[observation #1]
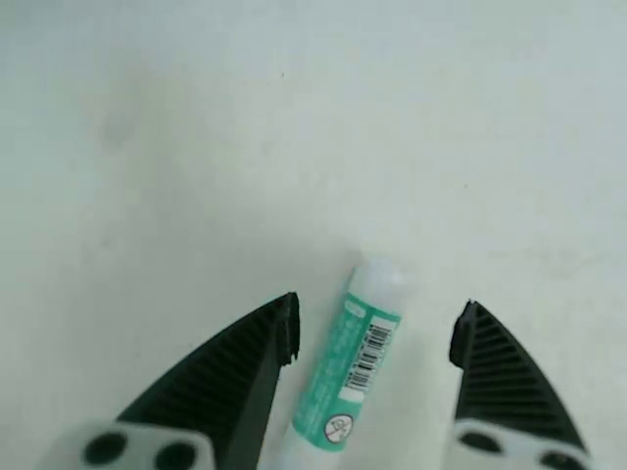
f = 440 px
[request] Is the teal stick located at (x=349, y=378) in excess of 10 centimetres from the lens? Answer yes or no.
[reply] Yes.
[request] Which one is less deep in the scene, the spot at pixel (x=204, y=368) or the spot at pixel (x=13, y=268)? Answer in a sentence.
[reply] The nearer to the camera, of the spot at pixel (x=204, y=368) and the spot at pixel (x=13, y=268), is the spot at pixel (x=204, y=368).
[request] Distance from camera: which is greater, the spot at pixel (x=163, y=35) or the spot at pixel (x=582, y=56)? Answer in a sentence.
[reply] Measured from the camera, the farther of the spot at pixel (x=163, y=35) and the spot at pixel (x=582, y=56) is the spot at pixel (x=163, y=35).
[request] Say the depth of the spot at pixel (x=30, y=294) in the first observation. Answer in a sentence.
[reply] The spot at pixel (x=30, y=294) in the first observation sits 19.6 centimetres from the camera.
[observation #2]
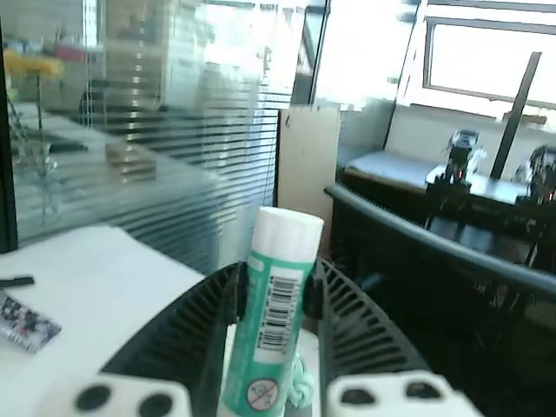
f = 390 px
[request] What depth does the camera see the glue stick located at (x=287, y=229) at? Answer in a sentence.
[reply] Seen from the camera, the glue stick located at (x=287, y=229) lies at a depth of 12.6 centimetres.
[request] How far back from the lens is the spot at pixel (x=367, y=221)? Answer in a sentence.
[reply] The spot at pixel (x=367, y=221) is at a depth of 54.6 centimetres.
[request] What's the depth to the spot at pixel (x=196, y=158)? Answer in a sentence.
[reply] The range from the camera to the spot at pixel (x=196, y=158) is 101.0 centimetres.
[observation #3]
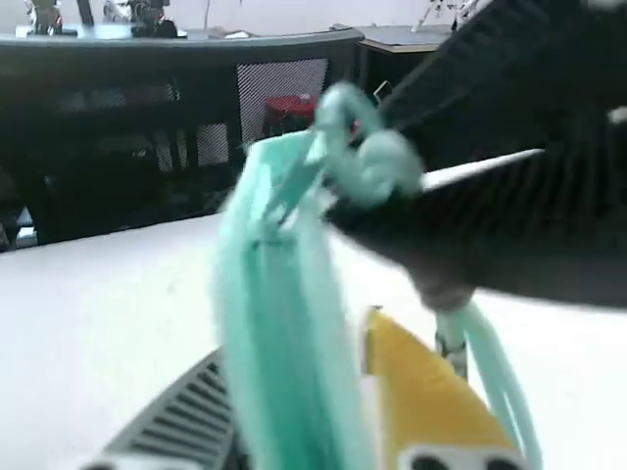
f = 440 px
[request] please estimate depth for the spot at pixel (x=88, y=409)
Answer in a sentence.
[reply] By my estimate, the spot at pixel (x=88, y=409) is 29.7 centimetres from the camera.
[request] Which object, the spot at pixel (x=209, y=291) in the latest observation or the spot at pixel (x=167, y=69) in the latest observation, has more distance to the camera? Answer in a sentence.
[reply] Depth comparison of the spot at pixel (x=209, y=291) in the latest observation and the spot at pixel (x=167, y=69) in the latest observation: the farther is the spot at pixel (x=167, y=69) in the latest observation.
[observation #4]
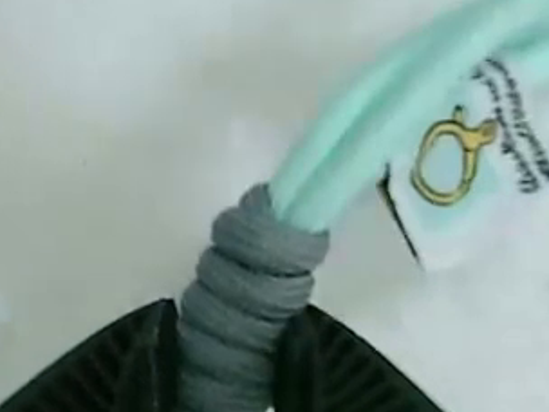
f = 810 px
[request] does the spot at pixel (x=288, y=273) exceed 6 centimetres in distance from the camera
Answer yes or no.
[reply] Yes.
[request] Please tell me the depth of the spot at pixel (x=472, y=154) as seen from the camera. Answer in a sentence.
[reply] From the viewpoint of this photo, the spot at pixel (x=472, y=154) is 14.1 centimetres away.
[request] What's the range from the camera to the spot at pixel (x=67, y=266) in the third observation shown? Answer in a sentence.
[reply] The camera sees the spot at pixel (x=67, y=266) in the third observation shown at a depth of 43.0 centimetres.
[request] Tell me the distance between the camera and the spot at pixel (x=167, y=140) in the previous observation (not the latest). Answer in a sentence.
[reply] Seen from the camera, the spot at pixel (x=167, y=140) in the previous observation (not the latest) lies at a depth of 55.9 centimetres.
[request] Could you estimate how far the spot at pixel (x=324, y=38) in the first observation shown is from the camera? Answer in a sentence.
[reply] The spot at pixel (x=324, y=38) in the first observation shown lies at roughly 16.5 centimetres from the camera.
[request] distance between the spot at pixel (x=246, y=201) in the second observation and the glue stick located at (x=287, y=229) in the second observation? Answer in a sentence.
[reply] The distance of the spot at pixel (x=246, y=201) in the second observation from the glue stick located at (x=287, y=229) in the second observation is about 111.0 centimetres.
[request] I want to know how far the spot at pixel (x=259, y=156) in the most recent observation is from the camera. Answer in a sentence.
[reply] Seen from the camera, the spot at pixel (x=259, y=156) in the most recent observation lies at a depth of 15.9 centimetres.
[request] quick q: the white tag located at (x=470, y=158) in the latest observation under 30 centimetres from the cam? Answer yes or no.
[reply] Yes.
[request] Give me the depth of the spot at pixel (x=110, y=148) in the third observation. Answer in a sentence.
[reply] The spot at pixel (x=110, y=148) in the third observation is at a depth of 53.8 centimetres.
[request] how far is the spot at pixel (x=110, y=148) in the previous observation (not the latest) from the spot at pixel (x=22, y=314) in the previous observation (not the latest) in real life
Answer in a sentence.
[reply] As the crow flies, the spot at pixel (x=22, y=314) in the previous observation (not the latest) to the spot at pixel (x=110, y=148) in the previous observation (not the latest) is 23.8 centimetres.
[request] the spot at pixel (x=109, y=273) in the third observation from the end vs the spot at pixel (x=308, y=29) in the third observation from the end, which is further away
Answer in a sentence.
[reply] Of the two, the spot at pixel (x=109, y=273) in the third observation from the end and the spot at pixel (x=308, y=29) in the third observation from the end, the farther is the spot at pixel (x=308, y=29) in the third observation from the end.
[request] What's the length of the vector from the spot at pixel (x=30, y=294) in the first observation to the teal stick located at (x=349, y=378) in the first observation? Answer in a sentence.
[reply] The actual distance between the spot at pixel (x=30, y=294) in the first observation and the teal stick located at (x=349, y=378) in the first observation is close to 14.9 centimetres.
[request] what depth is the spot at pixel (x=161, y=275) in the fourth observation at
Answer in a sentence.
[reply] In camera coordinates, the spot at pixel (x=161, y=275) in the fourth observation has a depth of 16.2 centimetres.
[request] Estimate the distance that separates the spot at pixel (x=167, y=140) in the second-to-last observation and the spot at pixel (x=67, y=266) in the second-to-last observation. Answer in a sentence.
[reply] The straight-line distance between the spot at pixel (x=167, y=140) in the second-to-last observation and the spot at pixel (x=67, y=266) in the second-to-last observation is 20.5 centimetres.
